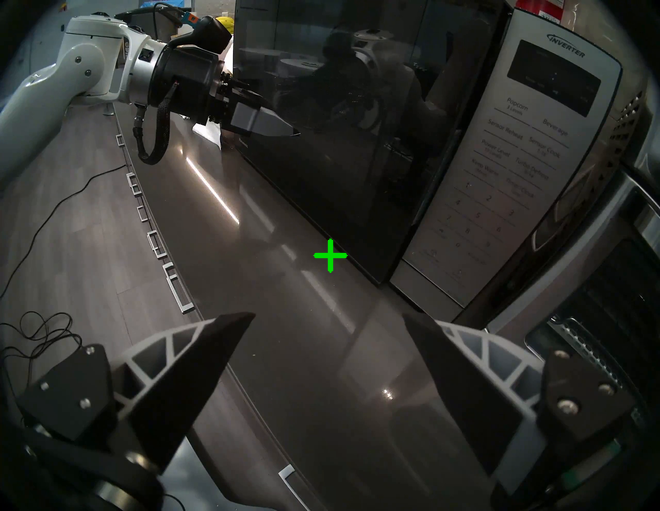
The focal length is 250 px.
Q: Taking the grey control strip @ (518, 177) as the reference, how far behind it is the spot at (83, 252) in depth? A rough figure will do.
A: The additional distance from the camera to the spot at (83, 252), beyond the grey control strip @ (518, 177), is 109 cm.
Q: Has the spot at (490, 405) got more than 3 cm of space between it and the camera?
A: Yes
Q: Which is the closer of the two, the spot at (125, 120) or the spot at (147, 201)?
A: The nearer to the camera, of the spot at (125, 120) and the spot at (147, 201), is the spot at (147, 201).
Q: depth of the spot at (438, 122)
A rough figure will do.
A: The estimated depth of the spot at (438, 122) from the camera is 20 cm.
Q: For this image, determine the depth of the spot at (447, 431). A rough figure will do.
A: The z-distance from the camera to the spot at (447, 431) is 21 cm.
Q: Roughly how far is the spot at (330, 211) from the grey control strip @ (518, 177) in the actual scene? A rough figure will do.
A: Straight-line distance, the spot at (330, 211) to the grey control strip @ (518, 177): 23 cm.
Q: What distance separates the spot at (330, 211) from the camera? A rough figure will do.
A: The spot at (330, 211) lies at roughly 35 cm from the camera.
